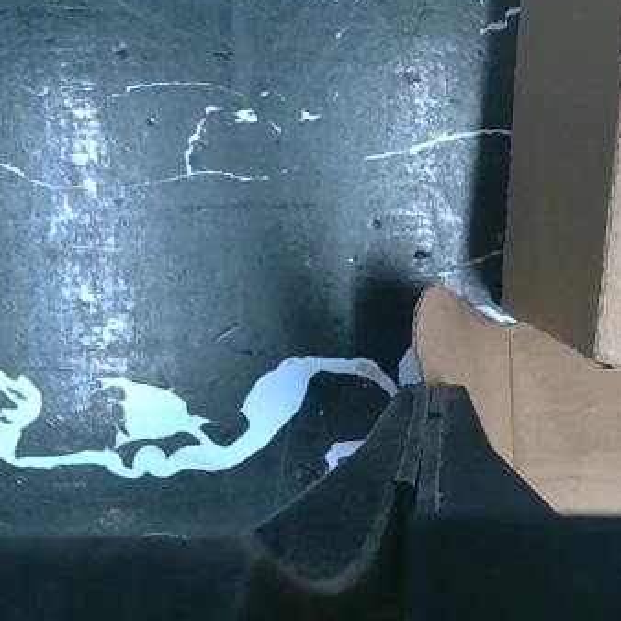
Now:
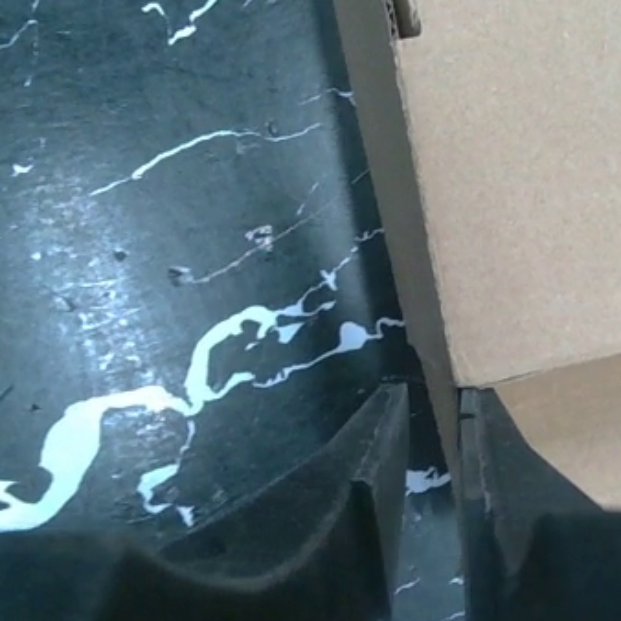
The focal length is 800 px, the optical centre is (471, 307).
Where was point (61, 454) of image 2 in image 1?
[263, 405]
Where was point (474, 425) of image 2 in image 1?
on the gripper
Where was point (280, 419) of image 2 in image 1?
hidden
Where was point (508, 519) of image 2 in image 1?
on the gripper
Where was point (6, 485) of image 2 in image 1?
[202, 423]
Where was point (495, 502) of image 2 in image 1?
on the gripper
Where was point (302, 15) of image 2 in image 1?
hidden
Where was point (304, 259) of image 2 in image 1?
hidden
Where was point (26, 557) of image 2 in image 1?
on the gripper
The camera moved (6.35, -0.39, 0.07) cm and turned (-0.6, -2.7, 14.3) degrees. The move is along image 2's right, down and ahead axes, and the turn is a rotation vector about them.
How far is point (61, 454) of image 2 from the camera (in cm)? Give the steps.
In image 1: (263, 405)
Lens distortion: small
Corrected for the turn = (263, 405) rotated by (0.6, 2.7, -14.3) degrees = (332, 439)
Shift in x = 332 - 61 = 271 px
Pixels from centre = 332 - 471 = -139 px
Depth = (focal length × move right - pixels from centre × move ahead) / shift = (800 × 6.35 - (-139) × 0.07) / 271 = (5080 - (-9.73)) / 271 = 5089.73 / 271 = 18.8 cm
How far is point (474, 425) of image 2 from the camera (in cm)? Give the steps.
In image 1: it moves with the camera, so can't triangulate
Depth ≈ 11.8 cm
